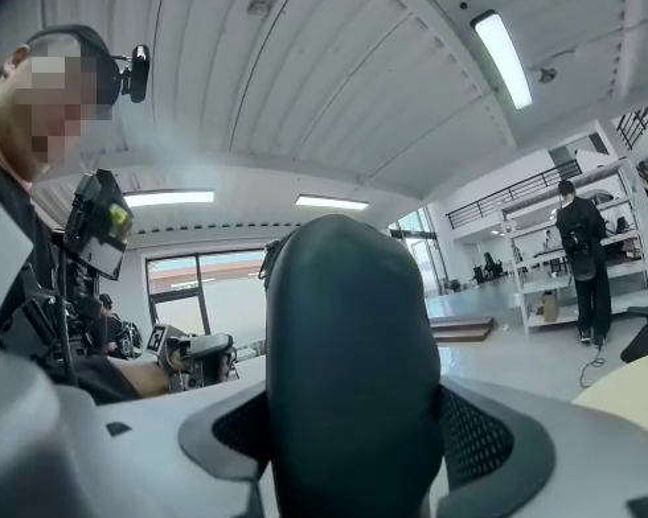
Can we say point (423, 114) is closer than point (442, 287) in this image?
Yes

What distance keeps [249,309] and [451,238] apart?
7.944 metres

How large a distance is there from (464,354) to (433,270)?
5.423 meters

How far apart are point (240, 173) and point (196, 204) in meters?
0.880

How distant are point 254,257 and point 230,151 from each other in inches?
94.45

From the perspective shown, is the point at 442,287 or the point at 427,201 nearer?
the point at 427,201

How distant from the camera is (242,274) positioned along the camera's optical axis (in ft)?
12.631

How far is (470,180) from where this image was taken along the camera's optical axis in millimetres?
2872

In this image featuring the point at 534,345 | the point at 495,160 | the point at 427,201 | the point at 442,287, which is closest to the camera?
the point at 534,345

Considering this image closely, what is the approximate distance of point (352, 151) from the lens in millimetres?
2316

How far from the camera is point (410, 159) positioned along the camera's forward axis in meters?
2.578

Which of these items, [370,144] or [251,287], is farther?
[251,287]

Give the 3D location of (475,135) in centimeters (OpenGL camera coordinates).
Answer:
(196.9, 177.5, -206.1)

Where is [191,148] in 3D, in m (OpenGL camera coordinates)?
(-1.314, 1.085, -1.729)

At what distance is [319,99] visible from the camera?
157.4 centimetres

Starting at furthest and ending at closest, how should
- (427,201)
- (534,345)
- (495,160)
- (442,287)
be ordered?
(442,287) → (427,201) → (495,160) → (534,345)

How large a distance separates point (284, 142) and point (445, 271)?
24.292 ft

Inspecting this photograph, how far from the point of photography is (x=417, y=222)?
7.113m

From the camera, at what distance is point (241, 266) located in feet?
12.718

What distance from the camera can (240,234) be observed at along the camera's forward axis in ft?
11.964

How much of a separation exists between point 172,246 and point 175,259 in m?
0.292

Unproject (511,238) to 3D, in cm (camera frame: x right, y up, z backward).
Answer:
(250.0, 35.6, -201.3)

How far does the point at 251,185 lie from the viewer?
261.7 cm
